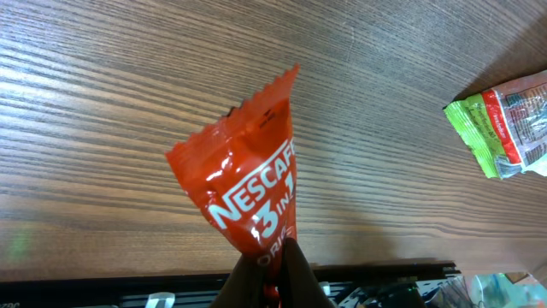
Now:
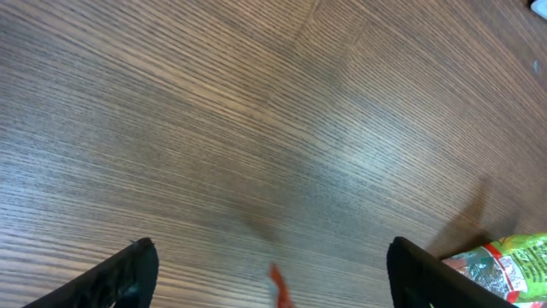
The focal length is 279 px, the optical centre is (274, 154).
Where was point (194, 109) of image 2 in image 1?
out of view
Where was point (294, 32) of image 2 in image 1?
out of view
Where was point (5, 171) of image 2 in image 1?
out of view
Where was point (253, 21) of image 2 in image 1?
out of view
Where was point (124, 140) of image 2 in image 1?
out of view
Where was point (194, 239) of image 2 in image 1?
[110, 17]
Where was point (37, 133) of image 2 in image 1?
out of view
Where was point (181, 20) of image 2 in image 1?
out of view
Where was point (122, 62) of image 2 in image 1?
out of view
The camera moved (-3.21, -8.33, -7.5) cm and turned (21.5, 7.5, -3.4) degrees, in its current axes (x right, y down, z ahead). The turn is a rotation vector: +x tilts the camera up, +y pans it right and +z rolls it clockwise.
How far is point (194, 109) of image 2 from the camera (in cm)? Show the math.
In image 1: out of view, so can't triangulate
Depth by eye: about 17.4 cm
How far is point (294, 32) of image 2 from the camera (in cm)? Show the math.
In image 1: out of view, so can't triangulate
Depth by eye: about 17.5 cm
